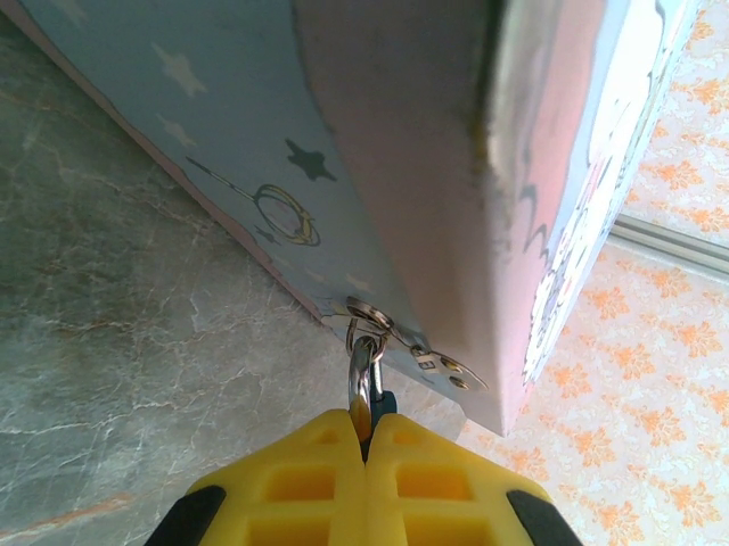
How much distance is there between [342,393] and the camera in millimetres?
226

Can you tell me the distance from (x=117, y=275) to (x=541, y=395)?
2.277ft

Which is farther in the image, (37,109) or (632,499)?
(632,499)

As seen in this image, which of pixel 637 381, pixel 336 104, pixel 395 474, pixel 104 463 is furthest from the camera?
pixel 637 381

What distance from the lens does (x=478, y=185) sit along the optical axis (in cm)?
4.4

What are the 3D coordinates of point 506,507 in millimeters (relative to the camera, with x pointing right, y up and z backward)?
(20, -31, -59)

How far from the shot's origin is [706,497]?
0.573 meters

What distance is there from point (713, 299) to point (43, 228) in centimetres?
83.6

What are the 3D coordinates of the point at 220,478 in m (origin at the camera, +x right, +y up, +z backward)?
(-0.021, -0.031, -0.067)

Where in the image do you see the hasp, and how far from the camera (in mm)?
(393, 330), 100 mm

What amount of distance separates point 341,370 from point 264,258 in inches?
4.51

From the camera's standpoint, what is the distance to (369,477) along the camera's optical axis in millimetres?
67

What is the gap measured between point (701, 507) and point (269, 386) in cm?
67.1

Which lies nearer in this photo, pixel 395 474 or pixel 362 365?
pixel 395 474

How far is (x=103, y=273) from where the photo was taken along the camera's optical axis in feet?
0.316

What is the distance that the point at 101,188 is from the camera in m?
0.089

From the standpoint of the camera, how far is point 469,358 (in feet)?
0.297

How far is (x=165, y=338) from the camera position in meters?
0.118
